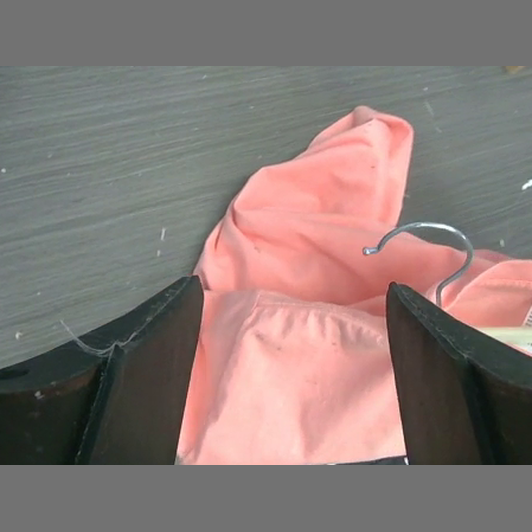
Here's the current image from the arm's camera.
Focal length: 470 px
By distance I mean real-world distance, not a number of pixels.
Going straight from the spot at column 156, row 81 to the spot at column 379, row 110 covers 23.2 centimetres.
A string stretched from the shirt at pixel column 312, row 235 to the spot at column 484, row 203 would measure 24.3 centimetres.
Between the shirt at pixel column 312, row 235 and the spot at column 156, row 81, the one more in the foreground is the shirt at pixel column 312, row 235.
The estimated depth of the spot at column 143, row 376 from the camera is 9.7 centimetres.
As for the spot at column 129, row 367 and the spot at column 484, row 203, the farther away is the spot at column 484, row 203.
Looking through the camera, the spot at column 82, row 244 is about 39.7 centimetres away.
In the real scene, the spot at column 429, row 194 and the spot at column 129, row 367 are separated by 45.1 centimetres, point to point.
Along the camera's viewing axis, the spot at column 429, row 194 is 48.3 centimetres out.
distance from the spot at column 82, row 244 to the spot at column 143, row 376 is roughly 32.9 centimetres
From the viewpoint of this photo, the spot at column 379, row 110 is 48.8 centimetres away.
